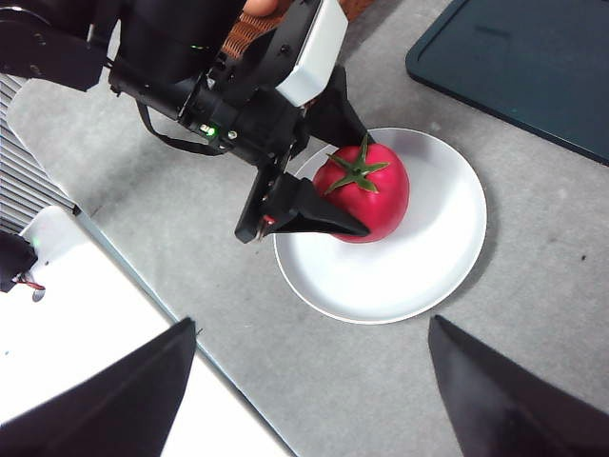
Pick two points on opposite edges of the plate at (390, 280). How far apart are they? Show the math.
Real size ~ 17.8 cm
Opposite edges: (320, 310), (462, 157)
Size in the image = sqrt((462 - 320)**2 + (310 - 157)**2) = 209 px
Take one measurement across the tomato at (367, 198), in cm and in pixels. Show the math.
Real size ~ 7.6 cm
Opposite edges: (348, 146), (382, 237)
Size in the image = sqrt((382 - 348)**2 + (237 - 146)**2) = 97 px
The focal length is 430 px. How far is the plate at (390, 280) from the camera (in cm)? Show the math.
Depth = focal length * real size / size in the image = 430 * 17.8 / 209 = 36.6 cm
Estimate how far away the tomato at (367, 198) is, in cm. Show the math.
Depth = focal length * real size / size in the image = 430 * 7.6 / 97 = 33.7 cm
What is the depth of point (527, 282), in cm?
32.6
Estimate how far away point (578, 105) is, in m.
0.363
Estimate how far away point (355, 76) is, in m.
0.463
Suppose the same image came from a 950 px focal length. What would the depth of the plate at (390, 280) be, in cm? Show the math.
Depth = focal length * real size / size in the image = 950 * 17.8 / 209 = 80.9 cm
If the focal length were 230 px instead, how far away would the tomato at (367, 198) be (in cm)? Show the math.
Depth = focal length * real size / size in the image = 230 * 7.6 / 97 = 18.0 cm
